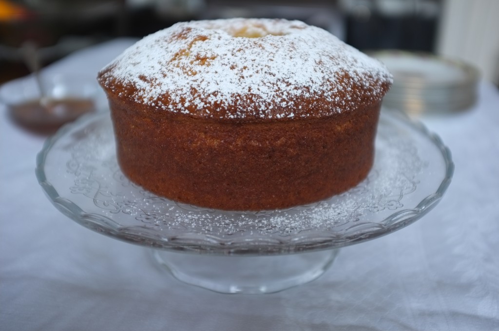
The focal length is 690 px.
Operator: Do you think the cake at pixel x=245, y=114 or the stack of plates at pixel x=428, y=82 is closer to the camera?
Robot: The cake.
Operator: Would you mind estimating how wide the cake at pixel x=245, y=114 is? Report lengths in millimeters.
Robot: Just about 200 mm.
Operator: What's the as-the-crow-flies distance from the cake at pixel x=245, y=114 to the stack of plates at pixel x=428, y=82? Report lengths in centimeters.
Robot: Close to 35.6 cm.
